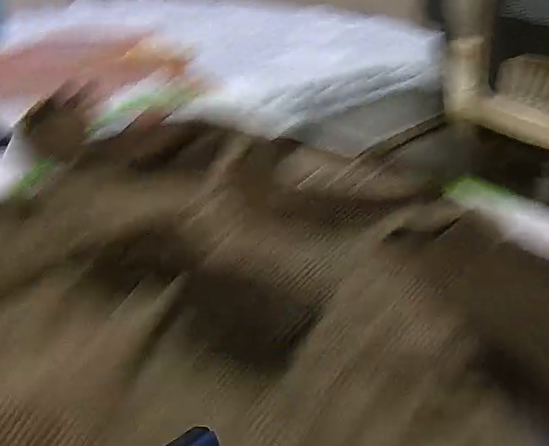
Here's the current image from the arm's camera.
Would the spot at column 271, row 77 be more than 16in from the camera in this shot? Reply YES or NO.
YES

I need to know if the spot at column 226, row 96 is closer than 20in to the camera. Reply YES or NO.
NO

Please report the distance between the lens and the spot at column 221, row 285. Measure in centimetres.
27.7cm

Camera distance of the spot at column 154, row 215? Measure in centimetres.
33.2cm

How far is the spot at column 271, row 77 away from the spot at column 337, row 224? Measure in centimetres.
53.2cm

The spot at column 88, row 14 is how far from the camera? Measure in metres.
1.563m

